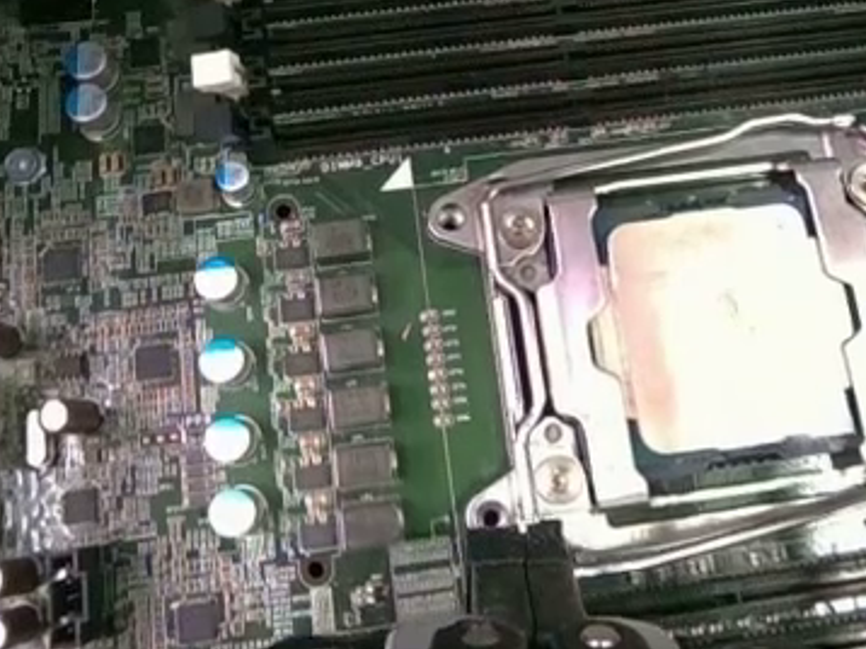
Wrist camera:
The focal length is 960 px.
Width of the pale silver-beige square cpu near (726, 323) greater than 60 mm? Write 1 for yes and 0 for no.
0
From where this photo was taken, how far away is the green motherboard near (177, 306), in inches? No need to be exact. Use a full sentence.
From the lens, the green motherboard near (177, 306) is about 7 in away.
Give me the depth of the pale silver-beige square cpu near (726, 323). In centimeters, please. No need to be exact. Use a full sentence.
From the viewpoint of this photo, the pale silver-beige square cpu near (726, 323) is 18 cm away.
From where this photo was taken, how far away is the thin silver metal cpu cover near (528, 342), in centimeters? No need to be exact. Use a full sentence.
The camera sees the thin silver metal cpu cover near (528, 342) at a depth of 18 cm.
